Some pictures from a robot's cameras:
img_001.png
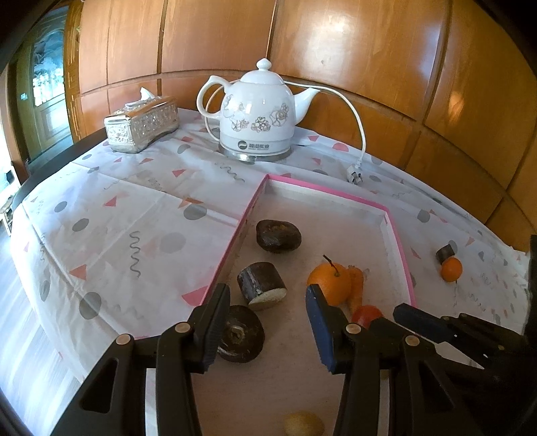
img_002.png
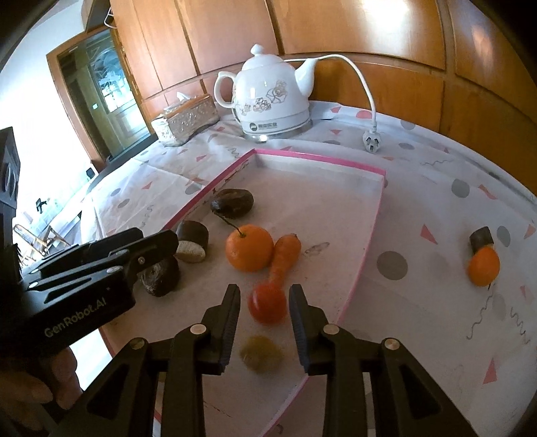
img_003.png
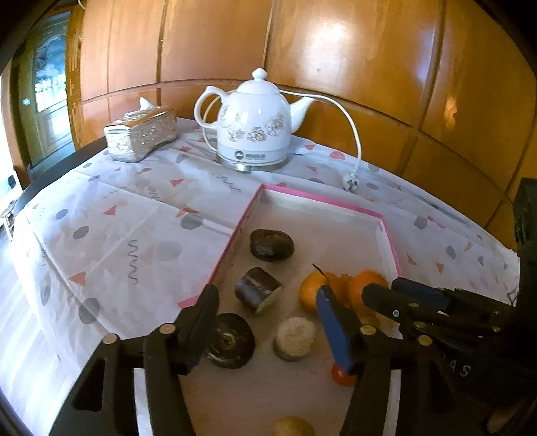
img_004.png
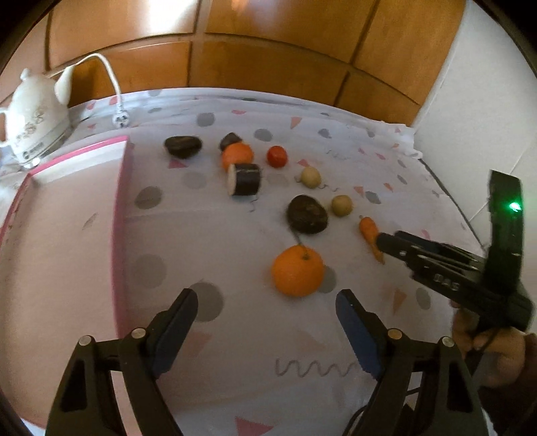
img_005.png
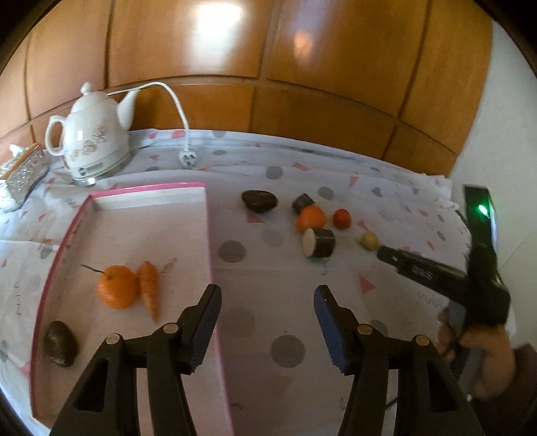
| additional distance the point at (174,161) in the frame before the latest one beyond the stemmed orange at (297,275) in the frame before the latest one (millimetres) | 82 |
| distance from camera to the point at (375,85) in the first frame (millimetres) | 322 |
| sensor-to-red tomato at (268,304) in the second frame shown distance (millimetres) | 133 |
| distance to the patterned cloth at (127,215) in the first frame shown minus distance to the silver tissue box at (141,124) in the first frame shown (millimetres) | -109 |
